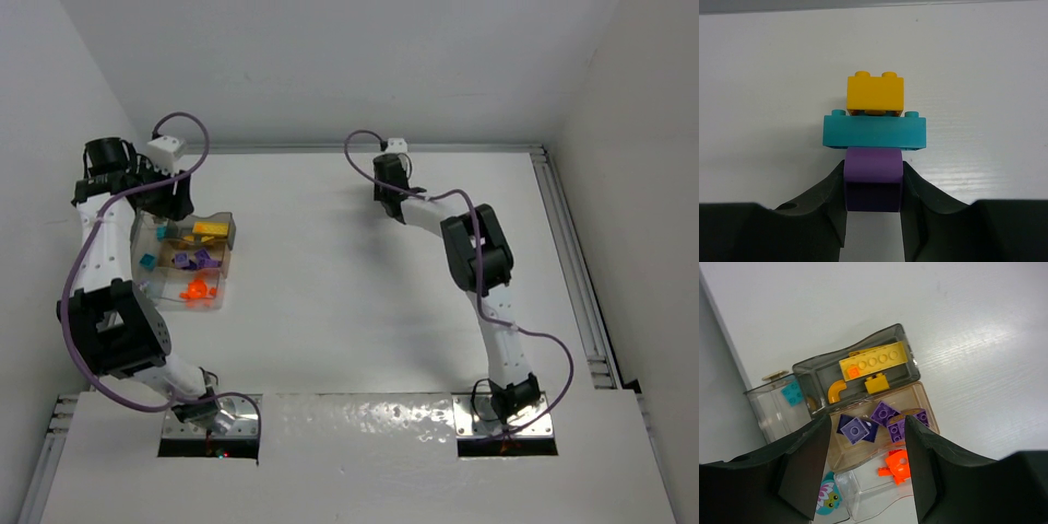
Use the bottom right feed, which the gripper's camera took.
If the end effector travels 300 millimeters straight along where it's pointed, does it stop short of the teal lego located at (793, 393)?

no

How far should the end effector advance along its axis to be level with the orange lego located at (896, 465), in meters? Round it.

0.05 meters

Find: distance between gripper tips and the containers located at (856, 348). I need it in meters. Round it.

0.18 meters

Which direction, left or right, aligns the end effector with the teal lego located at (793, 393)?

left

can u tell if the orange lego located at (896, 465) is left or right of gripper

right

